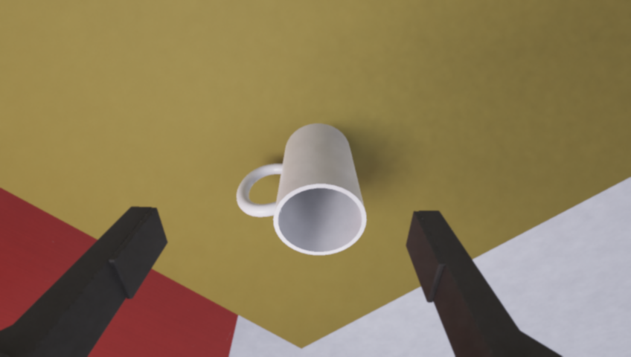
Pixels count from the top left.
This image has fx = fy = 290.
**At what distance from the camera does the mug at [313, 208] appear?
A: 0.128 m B: 0.273 m**
B

**delta depth the spot at pixel [18, 203] vs the spot at pixel [621, 101]?
A: 0.263 m B: 0.137 m**
A

**Is the spot at pixel [203, 133] further away from the camera than the spot at pixel [169, 284]?
A: Yes B: No**
B

**From where this photo was taken, how far away is the spot at pixel [586, 327]?
A: 1.658 m B: 0.812 m**
A

**What depth does the camera see the spot at pixel [452, 197] at?
A: 0.624 m B: 0.177 m C: 0.332 m**
C

**I want to know how far the spot at pixel [377, 277] is from the camera.
A: 0.264 m B: 0.953 m C: 0.405 m D: 0.621 m**
C

